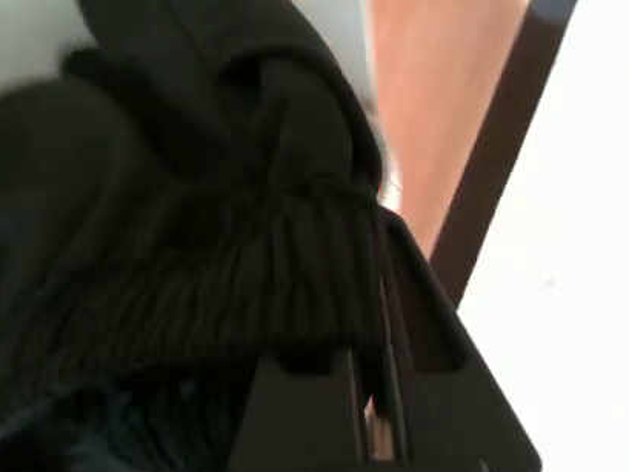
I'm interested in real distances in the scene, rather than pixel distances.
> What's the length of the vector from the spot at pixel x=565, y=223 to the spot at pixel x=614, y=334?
About 0.15 metres
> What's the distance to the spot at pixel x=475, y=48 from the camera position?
About 0.76 metres
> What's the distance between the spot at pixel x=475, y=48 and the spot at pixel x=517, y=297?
About 0.38 metres
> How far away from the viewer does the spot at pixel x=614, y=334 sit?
About 0.53 metres
